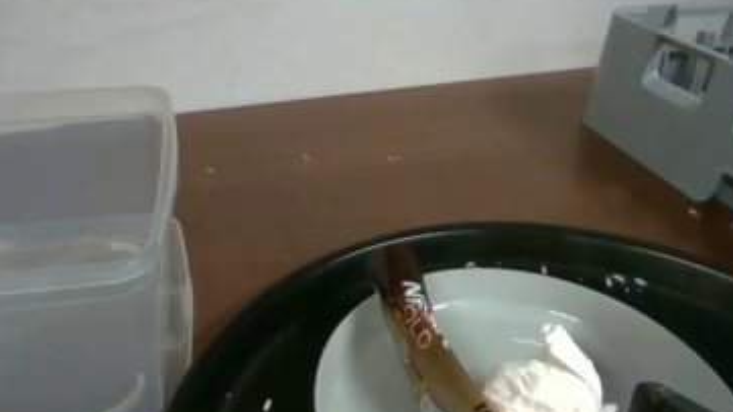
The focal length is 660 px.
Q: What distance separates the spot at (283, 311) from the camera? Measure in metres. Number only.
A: 0.360
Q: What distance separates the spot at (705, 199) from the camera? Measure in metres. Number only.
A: 0.509
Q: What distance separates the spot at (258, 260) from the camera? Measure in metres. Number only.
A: 0.424
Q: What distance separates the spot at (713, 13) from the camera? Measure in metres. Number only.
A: 0.632
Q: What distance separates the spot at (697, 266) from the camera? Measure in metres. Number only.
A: 0.404
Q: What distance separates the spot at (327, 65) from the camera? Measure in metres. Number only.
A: 0.645
